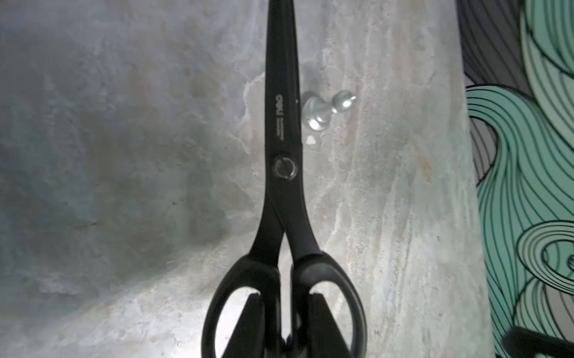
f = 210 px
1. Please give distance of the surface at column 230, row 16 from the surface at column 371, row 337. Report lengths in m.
About 0.278 m.
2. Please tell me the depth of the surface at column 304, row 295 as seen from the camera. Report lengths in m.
That's 0.090 m.
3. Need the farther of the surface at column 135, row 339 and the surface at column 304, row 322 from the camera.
Looks like the surface at column 135, row 339.
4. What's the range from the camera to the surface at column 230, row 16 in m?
Approximately 0.145 m.
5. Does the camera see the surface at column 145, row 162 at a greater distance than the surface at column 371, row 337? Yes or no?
no
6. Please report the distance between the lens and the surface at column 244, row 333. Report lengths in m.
I'd estimate 0.068 m.
